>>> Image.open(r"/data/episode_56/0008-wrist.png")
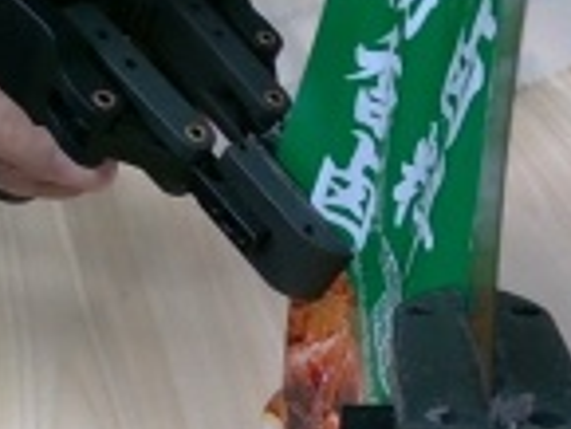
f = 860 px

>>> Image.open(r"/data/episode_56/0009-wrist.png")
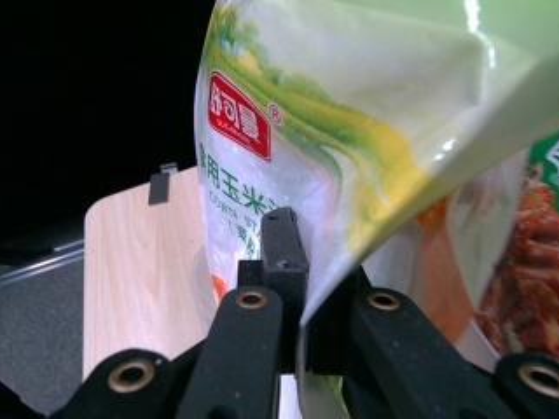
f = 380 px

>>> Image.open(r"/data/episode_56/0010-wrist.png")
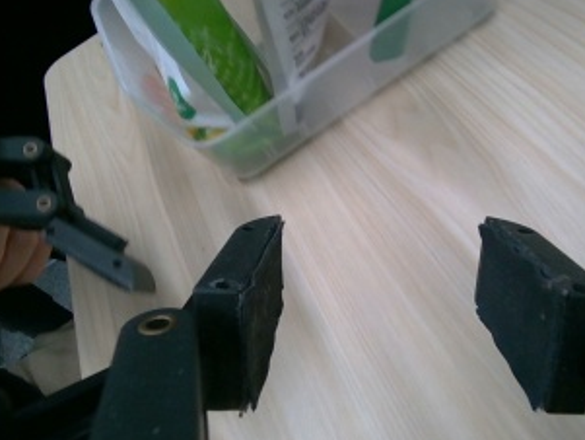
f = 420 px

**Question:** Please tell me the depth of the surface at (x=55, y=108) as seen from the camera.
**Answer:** Approx. 0.432 m.

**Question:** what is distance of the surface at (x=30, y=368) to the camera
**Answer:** Approx. 0.402 m.

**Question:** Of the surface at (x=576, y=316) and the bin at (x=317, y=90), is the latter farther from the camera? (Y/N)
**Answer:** Y.

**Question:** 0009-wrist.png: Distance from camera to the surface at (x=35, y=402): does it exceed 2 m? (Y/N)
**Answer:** N.

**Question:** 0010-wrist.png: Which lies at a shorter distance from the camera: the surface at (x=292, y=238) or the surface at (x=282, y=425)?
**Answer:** The surface at (x=282, y=425).

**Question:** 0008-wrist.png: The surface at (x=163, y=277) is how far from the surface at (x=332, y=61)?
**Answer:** Approx. 0.179 m.

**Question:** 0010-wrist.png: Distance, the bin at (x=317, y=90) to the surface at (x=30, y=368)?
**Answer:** Approx. 0.358 m.

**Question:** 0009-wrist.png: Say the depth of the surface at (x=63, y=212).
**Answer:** Approx. 1.009 m.

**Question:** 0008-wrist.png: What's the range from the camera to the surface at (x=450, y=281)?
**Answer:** Approx. 0.130 m.

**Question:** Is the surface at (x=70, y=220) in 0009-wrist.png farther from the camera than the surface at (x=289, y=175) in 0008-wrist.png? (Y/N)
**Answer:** Y.

